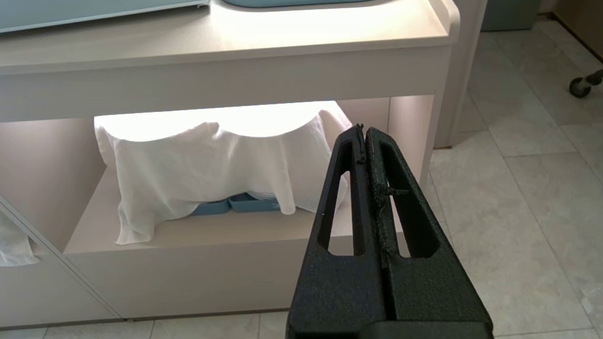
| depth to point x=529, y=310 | 1.124 metres. |
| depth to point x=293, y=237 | 0.906 metres. |
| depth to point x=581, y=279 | 1.166 metres. |
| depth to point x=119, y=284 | 1.051 metres. |
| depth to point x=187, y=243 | 0.926 metres. |
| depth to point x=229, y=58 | 0.545 metres. |
